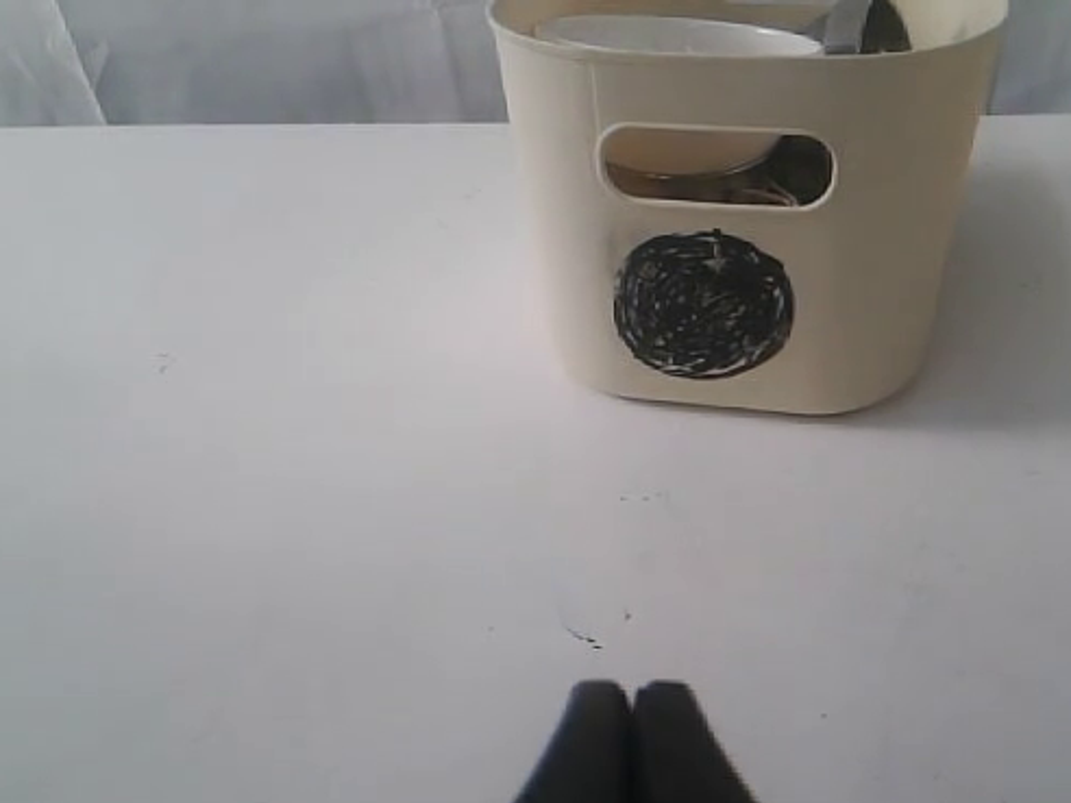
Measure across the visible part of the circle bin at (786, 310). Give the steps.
Physical size ≈ 15.2 cm
Edge pixels: (527, 206), (958, 206)
Size in pixels = 958 − 527 = 431 px
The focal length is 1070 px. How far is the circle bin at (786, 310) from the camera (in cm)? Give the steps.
Depth = focal length × physical size / size in pixels = 1070 × 15.2 / 431 = 37.7 cm
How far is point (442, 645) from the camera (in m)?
0.335
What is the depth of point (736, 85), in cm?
33.2
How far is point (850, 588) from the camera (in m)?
0.347
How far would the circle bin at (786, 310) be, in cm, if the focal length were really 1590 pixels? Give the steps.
Depth = focal length × physical size / size in pixels = 1590 × 15.2 / 431 = 56.1 cm
